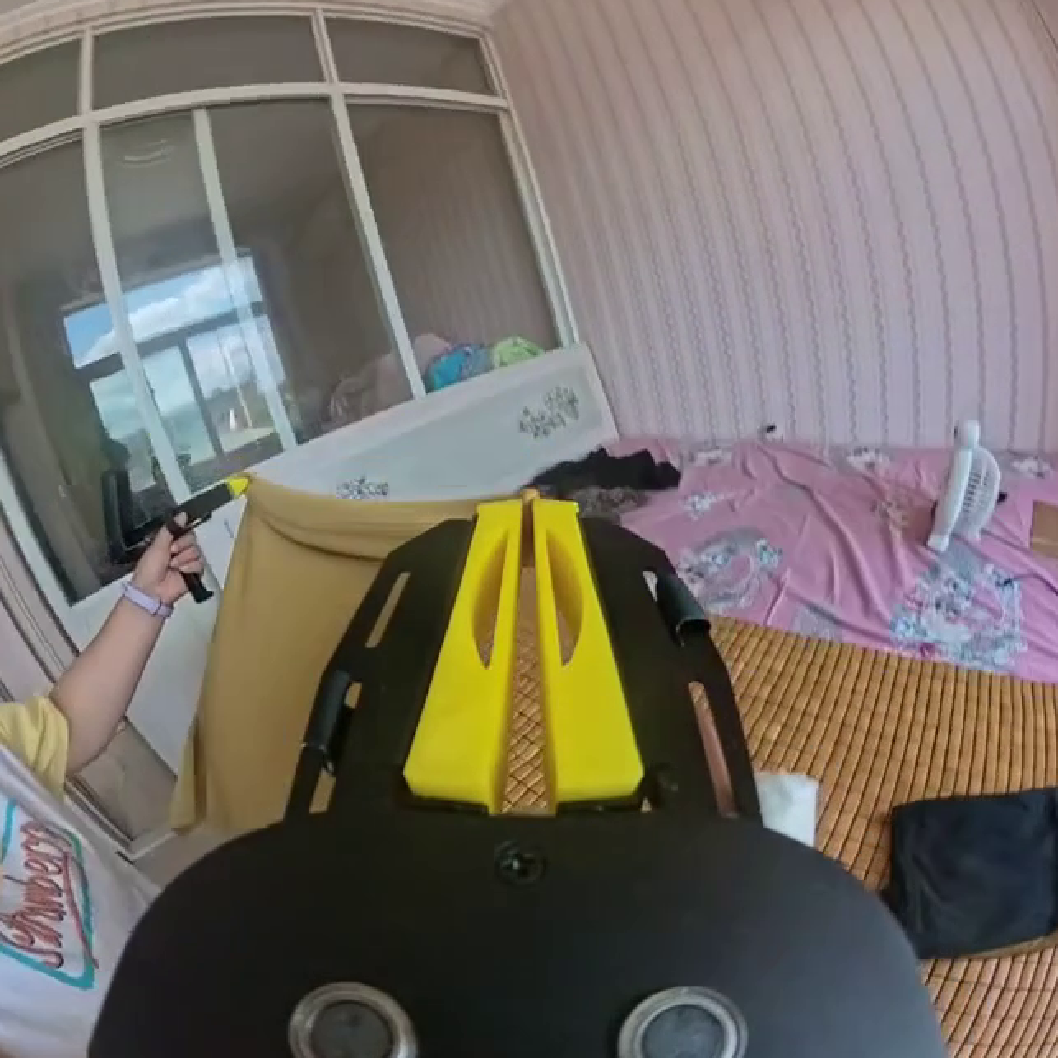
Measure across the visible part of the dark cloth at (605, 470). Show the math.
Real size ≈ 59.6 cm
Opposite edges: (538, 475), (673, 466)
Apparent size = √((673 - 538)² + (475 - 466)²) = 135 px
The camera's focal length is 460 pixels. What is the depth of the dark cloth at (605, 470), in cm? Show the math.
Distance from the camera = focal length × real size / apparent size = 460 × 59.6 / 135 = 203.1 cm
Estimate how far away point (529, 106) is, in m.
1.914
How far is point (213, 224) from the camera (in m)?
1.279
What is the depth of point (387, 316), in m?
1.788
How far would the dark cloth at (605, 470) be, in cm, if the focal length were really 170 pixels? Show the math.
Distance from the camera = focal length × real size / apparent size = 170 × 59.6 / 135 = 75.1 cm
